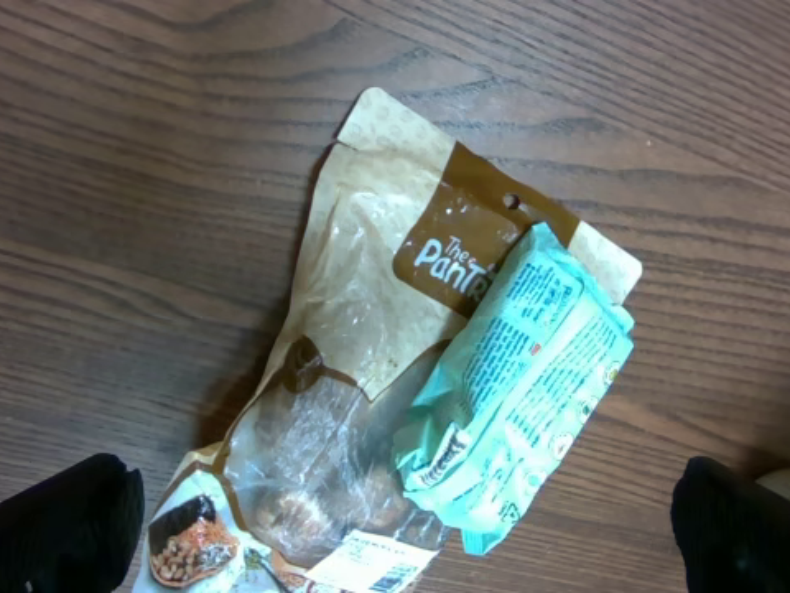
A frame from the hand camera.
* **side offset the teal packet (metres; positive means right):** 0.06
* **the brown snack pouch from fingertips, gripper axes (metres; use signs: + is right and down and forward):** (0.01, -0.01, 0.14)
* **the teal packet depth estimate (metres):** 0.21
